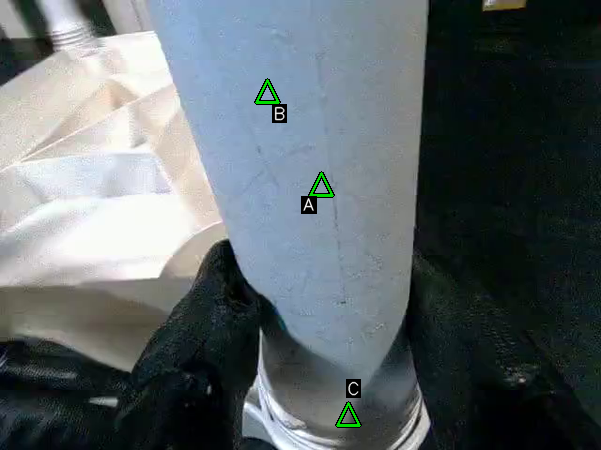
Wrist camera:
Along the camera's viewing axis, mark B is 5.3 cm out.
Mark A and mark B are 1.7 cm apart.
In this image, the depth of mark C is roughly 8.9 cm.
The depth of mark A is 6.0 cm.
